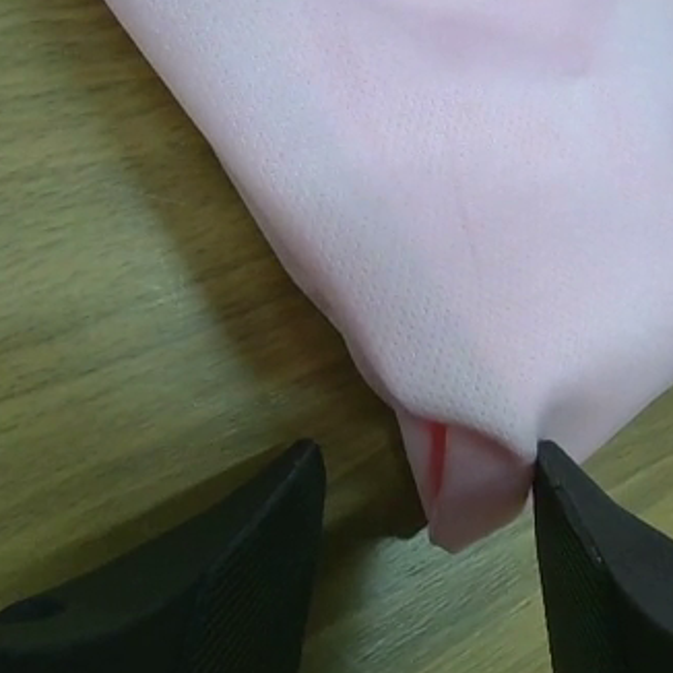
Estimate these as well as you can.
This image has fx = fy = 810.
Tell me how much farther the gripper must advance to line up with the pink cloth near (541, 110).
approximately 6.9 centimeters

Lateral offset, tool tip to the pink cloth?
2.4 centimeters right

